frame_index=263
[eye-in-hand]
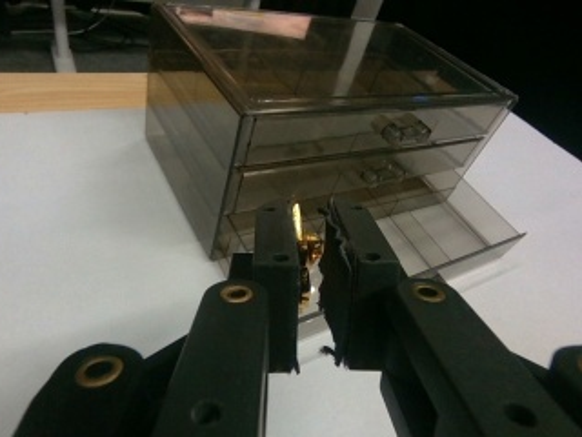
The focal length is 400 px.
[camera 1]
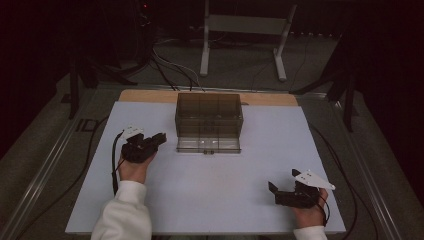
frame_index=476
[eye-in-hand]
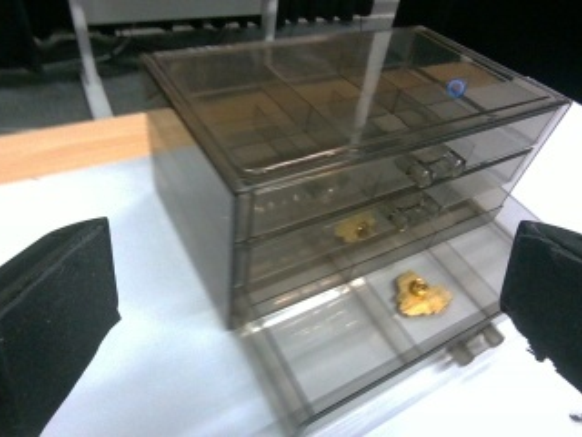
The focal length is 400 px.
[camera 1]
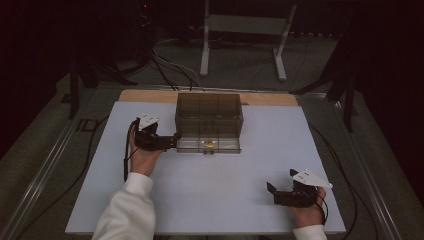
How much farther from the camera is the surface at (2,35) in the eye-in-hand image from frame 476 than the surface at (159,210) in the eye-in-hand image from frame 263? 99.4 cm
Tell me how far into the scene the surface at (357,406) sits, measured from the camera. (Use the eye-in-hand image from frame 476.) 20.4 cm
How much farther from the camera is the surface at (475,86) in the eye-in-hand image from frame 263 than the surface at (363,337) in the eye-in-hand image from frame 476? 6.0 cm
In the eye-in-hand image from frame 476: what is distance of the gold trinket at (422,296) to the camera 25.3 cm
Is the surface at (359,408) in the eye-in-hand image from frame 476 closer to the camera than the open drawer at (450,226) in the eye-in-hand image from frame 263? yes
